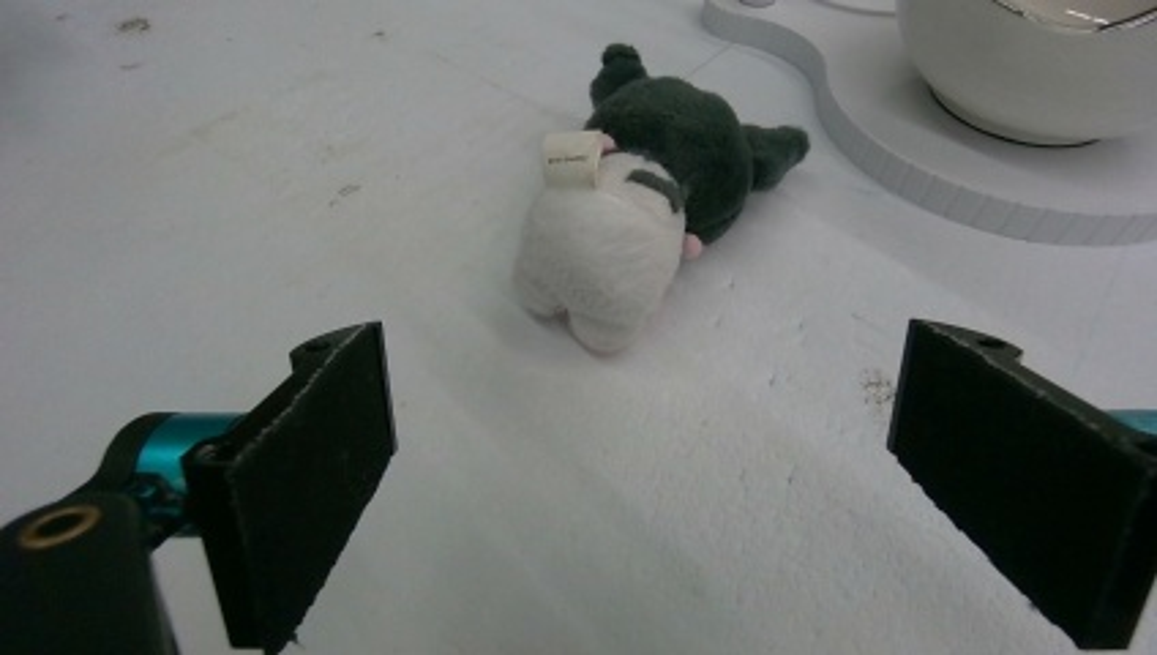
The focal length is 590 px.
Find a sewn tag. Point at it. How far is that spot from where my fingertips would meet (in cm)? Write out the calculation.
Where the fingertips would meet: at (624, 372), depth: about 11.2 cm
Sewn tag: at (571, 148), depth: about 16.6 cm
Ahead = object depth - fingertip depth = 16.6 - 11.2 = 5.4 cm
Right of the fingertips: about -1.0 cm
Down from the fingertips: about -5.9 cm
Total distance = sqrt(ahead^2 + right^2 + down^2) = sqrt(5.4^2 + (-1.0)^2 + (-5.9)^2) = 8.1 cm
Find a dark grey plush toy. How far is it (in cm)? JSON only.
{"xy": [669, 121], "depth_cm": 18.8}
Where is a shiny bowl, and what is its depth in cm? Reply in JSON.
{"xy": [1038, 66], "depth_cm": 20.5}
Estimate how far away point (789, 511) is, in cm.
16.0
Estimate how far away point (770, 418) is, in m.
0.178
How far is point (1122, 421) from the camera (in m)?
0.070
